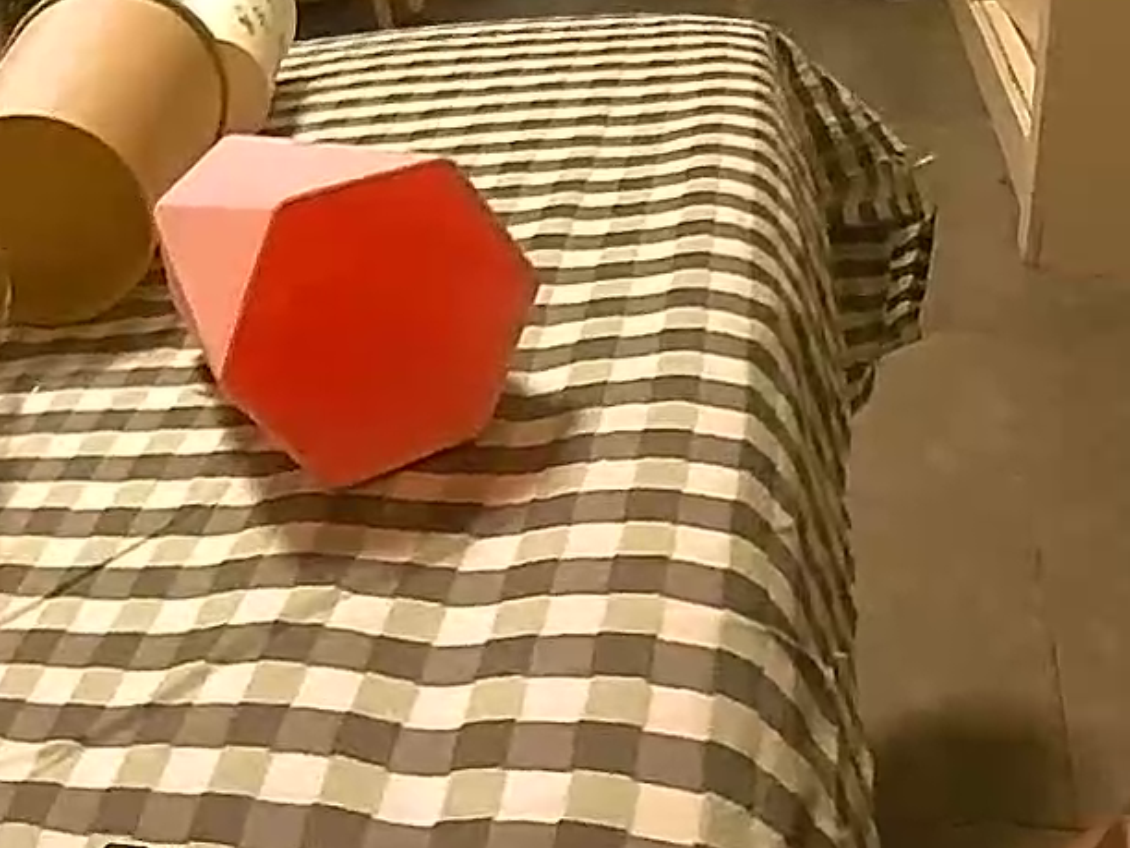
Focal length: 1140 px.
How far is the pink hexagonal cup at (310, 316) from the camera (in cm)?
22.2
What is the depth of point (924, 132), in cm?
158.0
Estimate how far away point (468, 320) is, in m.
0.229
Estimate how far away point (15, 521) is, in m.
0.244
